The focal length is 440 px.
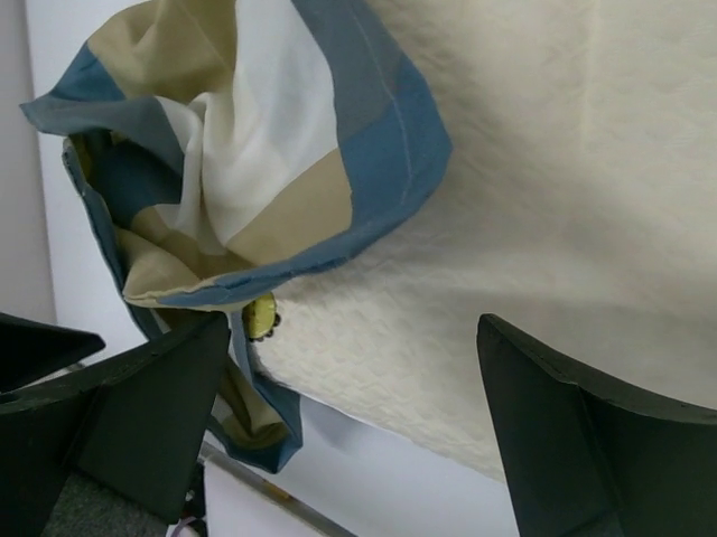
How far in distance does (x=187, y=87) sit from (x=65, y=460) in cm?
29.5

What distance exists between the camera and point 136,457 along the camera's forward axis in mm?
91

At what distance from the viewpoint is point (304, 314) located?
0.811 ft

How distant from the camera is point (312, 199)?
0.237 meters

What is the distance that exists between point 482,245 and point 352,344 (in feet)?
0.279

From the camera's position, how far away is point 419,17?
0.207 m

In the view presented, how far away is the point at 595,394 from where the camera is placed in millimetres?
78

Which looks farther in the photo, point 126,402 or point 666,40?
point 666,40

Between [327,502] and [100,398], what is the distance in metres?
0.378

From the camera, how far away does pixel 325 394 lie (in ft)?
0.841

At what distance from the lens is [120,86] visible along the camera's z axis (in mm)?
319

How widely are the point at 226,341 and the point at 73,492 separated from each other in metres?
0.079

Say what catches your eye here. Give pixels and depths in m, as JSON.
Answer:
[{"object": "pillow", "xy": [538, 201], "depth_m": 0.185}, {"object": "small yellow emblem", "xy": [261, 317], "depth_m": 0.265}, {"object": "bunched pillowcase", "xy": [258, 145], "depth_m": 0.252}]

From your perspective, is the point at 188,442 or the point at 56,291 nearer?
the point at 188,442

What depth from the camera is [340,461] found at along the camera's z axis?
1.266 feet

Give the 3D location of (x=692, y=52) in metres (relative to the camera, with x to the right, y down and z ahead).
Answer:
(0.113, -0.075, 0.152)

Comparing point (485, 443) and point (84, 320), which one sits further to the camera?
point (84, 320)

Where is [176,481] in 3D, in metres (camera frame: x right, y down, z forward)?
(-0.049, 0.055, 0.110)
